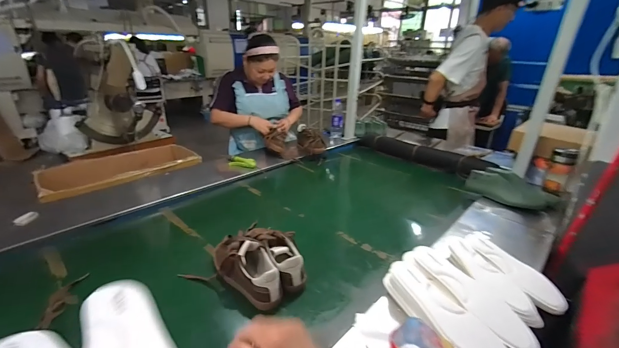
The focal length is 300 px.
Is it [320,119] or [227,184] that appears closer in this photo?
[227,184]

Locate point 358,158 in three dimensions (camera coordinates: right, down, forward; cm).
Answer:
(29.0, -9.0, 174.6)

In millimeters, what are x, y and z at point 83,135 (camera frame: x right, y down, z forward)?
(-1125, -192, 1480)

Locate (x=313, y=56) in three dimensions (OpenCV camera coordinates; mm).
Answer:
(26, -845, 2136)

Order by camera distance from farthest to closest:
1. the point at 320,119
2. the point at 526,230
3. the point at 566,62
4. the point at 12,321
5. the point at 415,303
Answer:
the point at 320,119
the point at 566,62
the point at 526,230
the point at 12,321
the point at 415,303

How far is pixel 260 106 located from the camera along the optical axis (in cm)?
166.5

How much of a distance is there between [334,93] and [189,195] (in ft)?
4.49

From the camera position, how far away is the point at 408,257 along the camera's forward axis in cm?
70.4

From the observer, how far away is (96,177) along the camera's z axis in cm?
137.4

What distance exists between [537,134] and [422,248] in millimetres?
850

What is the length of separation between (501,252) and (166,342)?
78.3 cm

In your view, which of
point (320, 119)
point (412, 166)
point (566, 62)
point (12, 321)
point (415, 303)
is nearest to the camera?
point (415, 303)

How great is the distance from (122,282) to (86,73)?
1.55 metres

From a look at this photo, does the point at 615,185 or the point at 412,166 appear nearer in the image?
the point at 615,185

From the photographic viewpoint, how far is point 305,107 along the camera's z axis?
89.66 inches

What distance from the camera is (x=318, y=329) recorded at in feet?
1.99

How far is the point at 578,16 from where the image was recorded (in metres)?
1.05

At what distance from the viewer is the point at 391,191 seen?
1694 mm

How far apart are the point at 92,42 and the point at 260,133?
36.22 inches

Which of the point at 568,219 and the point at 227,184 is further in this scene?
the point at 227,184

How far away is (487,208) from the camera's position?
3.567ft

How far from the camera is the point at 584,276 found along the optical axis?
813 millimetres

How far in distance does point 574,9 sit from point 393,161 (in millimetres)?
926
